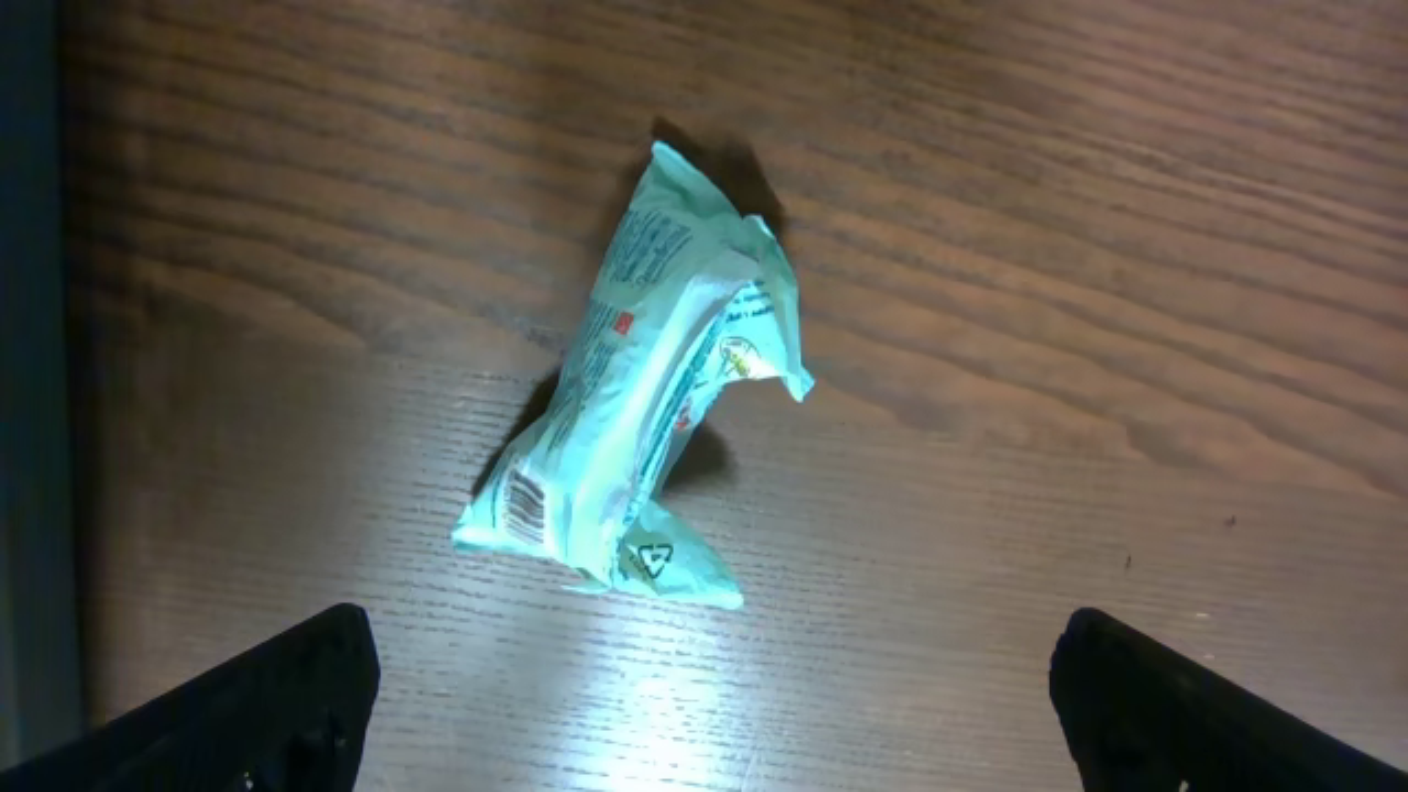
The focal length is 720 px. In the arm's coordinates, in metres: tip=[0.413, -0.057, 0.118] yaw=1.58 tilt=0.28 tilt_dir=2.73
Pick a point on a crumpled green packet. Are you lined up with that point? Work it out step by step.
Crumpled green packet: pixel (650, 386)
Going straight down, the gripper lands at: (667, 470)
Error right in the picture: about -0.004 m
Error up in the picture: about 0.020 m
Picture right, in the arm's axes = (cos(yaw), sin(yaw)) = (cos(1.58), sin(1.58)) = (-0.009, 1.000)
Picture up, in the arm's axes = (-sin(yaw), cos(yaw)) = (-1.000, -0.009)
Move = error right * picture right + error up * picture up = -0.004 * (-0.009, 1.000) + 0.020 * (-1.000, -0.009) = (-0.020, -0.004) m
Goal = tip + move = (0.413, -0.057) + (-0.020, -0.004) = (0.393, -0.061) m
Distance to move = sqrt((-0.020)^2 + (-0.004)^2) = 0.02040 m
Lined up (within 0.02 m)? 0.02040 >= 0.02, so no
